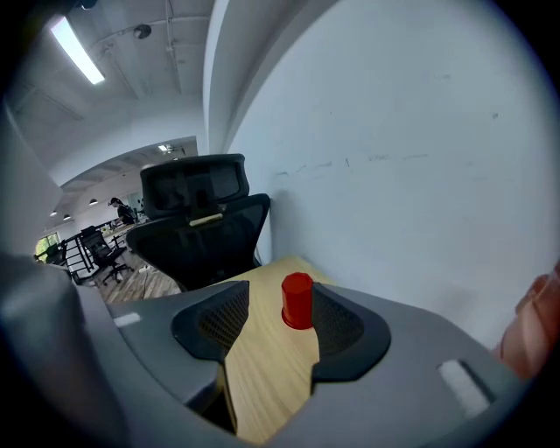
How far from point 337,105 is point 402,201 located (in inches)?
7.64

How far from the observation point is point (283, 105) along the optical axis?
30.2cm

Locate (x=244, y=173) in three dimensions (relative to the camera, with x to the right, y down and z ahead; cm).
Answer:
(-12.9, -15.8, 43.5)

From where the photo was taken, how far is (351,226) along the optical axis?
0.762ft

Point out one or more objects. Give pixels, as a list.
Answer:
- ceiling strip light [76,51]

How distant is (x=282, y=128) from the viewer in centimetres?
33.8

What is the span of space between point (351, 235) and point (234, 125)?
954mm

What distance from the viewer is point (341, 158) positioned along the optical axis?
8.40 inches

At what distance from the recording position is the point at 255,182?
2.105 ft

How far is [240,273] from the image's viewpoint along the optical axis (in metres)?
0.645

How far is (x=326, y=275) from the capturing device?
0.325m

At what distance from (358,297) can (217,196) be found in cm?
37.8

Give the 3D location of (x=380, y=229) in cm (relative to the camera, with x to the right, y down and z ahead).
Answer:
(15.8, 1.7, 18.2)

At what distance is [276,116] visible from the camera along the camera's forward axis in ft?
1.138

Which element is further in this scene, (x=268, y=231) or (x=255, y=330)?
(x=268, y=231)

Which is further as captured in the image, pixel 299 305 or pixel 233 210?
pixel 233 210

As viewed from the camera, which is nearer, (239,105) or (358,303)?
(358,303)

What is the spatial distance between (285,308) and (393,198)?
0.768 ft
